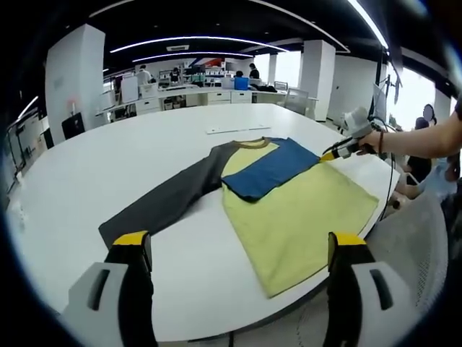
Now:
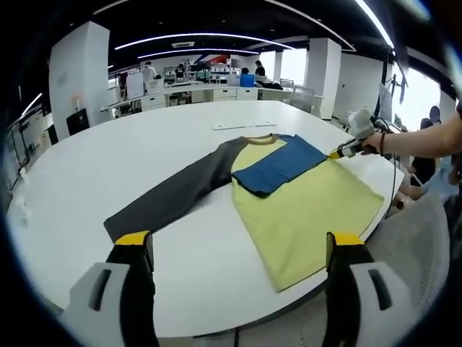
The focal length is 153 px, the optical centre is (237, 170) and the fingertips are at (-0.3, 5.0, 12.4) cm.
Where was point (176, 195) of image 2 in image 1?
[169, 200]
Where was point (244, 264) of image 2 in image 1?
[235, 269]
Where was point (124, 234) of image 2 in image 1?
[122, 234]
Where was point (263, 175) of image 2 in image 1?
[255, 179]
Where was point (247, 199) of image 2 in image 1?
[237, 204]
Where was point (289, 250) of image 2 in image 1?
[281, 255]
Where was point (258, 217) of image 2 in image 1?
[248, 222]
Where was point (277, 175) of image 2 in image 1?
[268, 179]
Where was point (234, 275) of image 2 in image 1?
[225, 281]
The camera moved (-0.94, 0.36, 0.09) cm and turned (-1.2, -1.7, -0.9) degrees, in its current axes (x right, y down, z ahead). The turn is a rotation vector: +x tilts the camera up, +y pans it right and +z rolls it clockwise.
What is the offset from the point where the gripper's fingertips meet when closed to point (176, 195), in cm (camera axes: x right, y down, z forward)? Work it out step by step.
Match in image 1: (169, 200)
Lens distortion: small
With the camera's turn undone = (169, 200) rotated by (1.2, 1.7, 0.9) degrees = (174, 195)
Parallax in x = 174 - 176 = -2 px, too small to triangulate
Depth by eye ≈ 28.6 cm
Right of the camera ≈ -12.3 cm
Down from the camera ≈ 5.0 cm
From the fingertips = (right, down, depth) - fingertips = (-12.3, 5.0, 28.6) - (-0.3, 5.0, 12.4) = (-12.0, 0.0, 16.2) cm
If I closed now, would that point be between the fingertips? no
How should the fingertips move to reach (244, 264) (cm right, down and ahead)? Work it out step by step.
Match in image 1: (235, 269)
Lens distortion: too large to triangulate
Depth by eye ≈ 18.4 cm
Right of the camera ≈ 0.9 cm
Down from the camera ≈ 13.1 cm
From the fingertips = (right, down, depth) - fingertips = (0.9, 13.1, 18.4) - (-0.3, 5.0, 12.4) = (1.2, 8.1, 6.0) cm
If I closed now, would that point be between the fingertips? no
